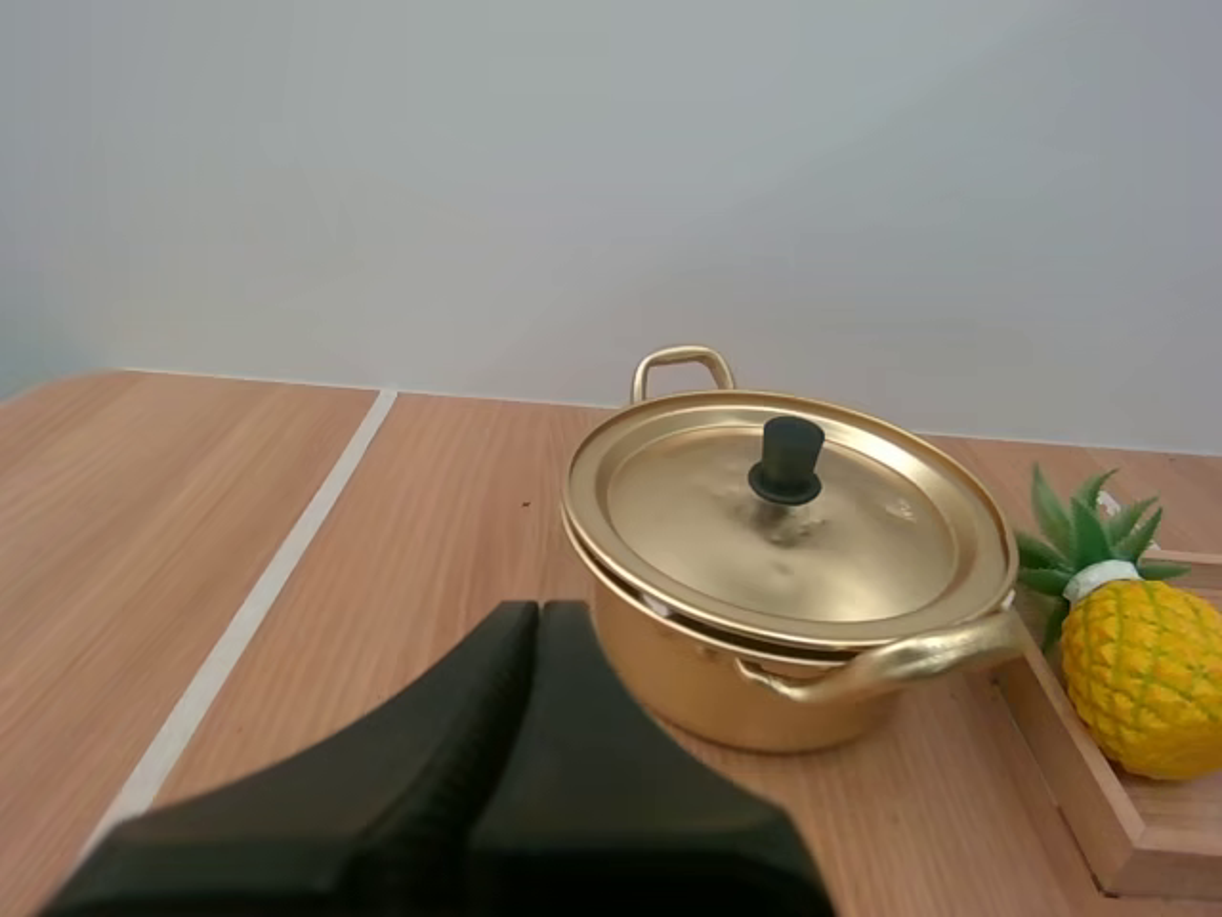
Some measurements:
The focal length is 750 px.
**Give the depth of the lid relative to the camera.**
Roughly 26.7 centimeters from the viewpoint.

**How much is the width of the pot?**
roughly 15.5 centimeters

